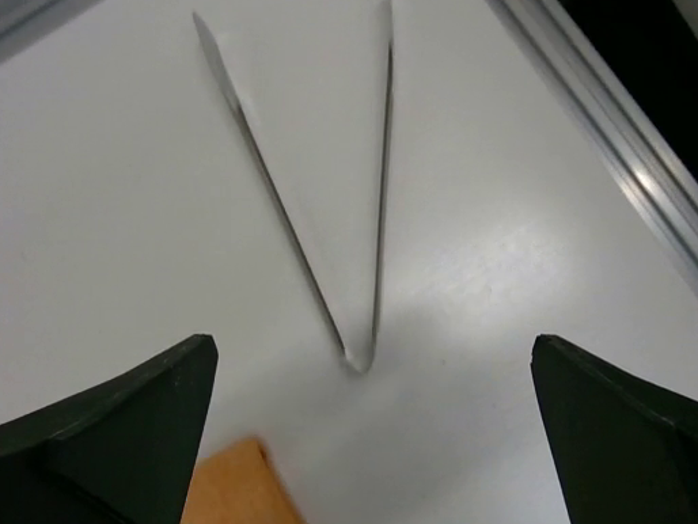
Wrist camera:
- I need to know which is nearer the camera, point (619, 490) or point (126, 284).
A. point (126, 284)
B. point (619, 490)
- B
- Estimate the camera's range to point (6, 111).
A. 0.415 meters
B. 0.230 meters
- A
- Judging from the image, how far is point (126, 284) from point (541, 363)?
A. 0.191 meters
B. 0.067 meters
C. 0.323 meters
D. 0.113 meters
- C
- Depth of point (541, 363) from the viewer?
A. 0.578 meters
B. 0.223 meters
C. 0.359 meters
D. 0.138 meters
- D
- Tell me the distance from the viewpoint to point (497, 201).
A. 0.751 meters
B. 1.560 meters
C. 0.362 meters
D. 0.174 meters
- C
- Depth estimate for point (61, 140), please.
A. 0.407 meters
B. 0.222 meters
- A
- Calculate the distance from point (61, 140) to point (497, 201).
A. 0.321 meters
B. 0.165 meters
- A
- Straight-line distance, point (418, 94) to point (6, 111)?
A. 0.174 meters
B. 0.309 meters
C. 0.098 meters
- B
